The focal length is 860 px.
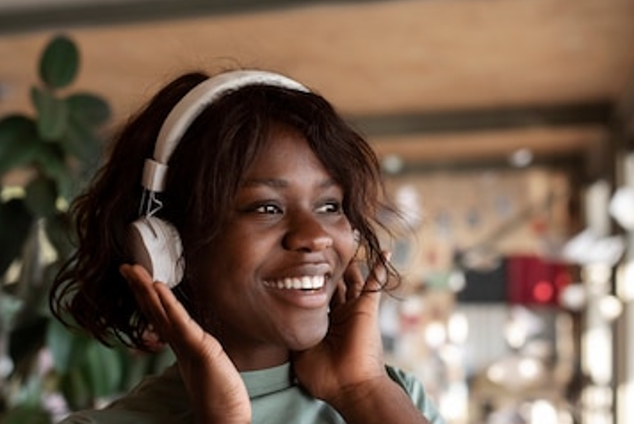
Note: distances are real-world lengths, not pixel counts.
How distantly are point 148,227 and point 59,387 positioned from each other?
1461 mm

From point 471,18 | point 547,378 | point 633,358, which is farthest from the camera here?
point 547,378

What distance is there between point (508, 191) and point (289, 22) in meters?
4.08

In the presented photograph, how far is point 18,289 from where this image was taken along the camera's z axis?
79.0 inches

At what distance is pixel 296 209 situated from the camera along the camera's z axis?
0.81 m

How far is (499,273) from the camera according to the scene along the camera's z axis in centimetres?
688

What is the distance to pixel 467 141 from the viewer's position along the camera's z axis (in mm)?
6142

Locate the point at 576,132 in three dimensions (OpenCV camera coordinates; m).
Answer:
(1.70, -0.52, 5.70)

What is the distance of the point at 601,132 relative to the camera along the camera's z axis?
5.58 m

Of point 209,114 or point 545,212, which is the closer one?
point 209,114

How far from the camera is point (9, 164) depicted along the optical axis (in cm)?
201

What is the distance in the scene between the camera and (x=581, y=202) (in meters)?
6.73

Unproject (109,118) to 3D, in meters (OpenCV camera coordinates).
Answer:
(-0.53, -0.24, 2.20)

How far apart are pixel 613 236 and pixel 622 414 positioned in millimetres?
999

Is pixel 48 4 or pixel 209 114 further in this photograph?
pixel 48 4

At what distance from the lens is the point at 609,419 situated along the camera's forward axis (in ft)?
16.6

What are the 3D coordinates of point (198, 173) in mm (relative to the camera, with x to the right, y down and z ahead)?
(-109, -35, 792)

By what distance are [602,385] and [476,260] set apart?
1.72 metres

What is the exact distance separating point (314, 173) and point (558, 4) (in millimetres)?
2489

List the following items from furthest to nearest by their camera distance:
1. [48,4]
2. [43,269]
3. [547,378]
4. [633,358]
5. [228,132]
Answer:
[547,378]
[633,358]
[48,4]
[43,269]
[228,132]

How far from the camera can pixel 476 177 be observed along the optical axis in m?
7.00

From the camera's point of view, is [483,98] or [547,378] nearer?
[483,98]

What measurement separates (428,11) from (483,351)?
4.57m
